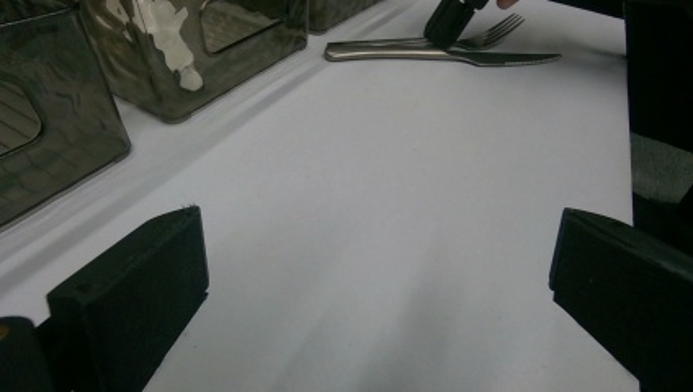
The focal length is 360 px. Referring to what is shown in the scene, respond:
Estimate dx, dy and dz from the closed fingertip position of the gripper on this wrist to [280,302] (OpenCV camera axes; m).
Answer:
(-0.038, 0.038, 0.037)

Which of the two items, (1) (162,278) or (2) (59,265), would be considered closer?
(1) (162,278)

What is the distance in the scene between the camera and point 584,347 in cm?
15.2

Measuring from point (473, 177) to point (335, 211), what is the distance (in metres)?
0.091

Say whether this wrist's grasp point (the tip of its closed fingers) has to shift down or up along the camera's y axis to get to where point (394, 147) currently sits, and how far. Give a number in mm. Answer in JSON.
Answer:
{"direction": "up", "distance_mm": 39}

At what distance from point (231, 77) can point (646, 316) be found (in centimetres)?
24.3

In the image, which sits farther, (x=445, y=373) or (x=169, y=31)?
(x=169, y=31)

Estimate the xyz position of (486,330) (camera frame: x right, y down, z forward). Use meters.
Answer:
(0.060, 0.058, 0.152)

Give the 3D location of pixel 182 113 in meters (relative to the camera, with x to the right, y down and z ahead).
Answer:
(-0.101, -0.051, 0.218)

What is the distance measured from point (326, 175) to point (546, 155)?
0.153m

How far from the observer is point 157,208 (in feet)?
0.576

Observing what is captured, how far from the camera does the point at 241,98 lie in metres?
0.245

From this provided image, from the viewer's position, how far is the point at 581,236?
7.3 cm

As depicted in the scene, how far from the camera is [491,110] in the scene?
272mm

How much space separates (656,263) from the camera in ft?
0.198

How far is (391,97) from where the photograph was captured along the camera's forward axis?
0.880 feet

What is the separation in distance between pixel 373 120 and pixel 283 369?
0.169 meters

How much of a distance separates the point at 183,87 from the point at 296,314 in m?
0.150

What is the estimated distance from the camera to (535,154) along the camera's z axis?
240 millimetres

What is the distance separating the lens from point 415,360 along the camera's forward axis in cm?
14.1

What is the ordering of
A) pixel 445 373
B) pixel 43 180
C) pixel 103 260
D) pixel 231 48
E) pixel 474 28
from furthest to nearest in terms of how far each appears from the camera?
pixel 474 28 > pixel 231 48 > pixel 43 180 > pixel 445 373 > pixel 103 260

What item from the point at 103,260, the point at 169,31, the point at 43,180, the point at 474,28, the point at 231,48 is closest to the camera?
the point at 103,260

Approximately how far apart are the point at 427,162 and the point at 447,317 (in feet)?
0.332

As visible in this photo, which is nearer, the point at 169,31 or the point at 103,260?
the point at 103,260

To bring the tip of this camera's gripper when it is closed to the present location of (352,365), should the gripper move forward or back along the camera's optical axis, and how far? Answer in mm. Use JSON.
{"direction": "forward", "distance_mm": 23}

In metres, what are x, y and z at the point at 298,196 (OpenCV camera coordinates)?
(-0.026, 0.000, 0.191)

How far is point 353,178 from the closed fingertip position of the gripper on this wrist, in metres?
0.093
